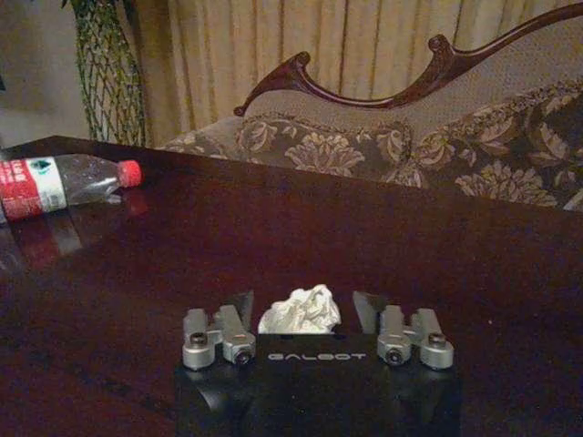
- Is point <434, 146> less than 0.6m from the camera?
- no
- Is the tabletop near <181, 255> less than 0.73m from the camera?
- yes
- Is the bottle near <56, 181> less than 0.59m from the camera?
- yes
- Is point <368, 218> less than 0.7m from the camera?
- yes
- Is point <246, 282> less than 0.1m from the camera?
- no
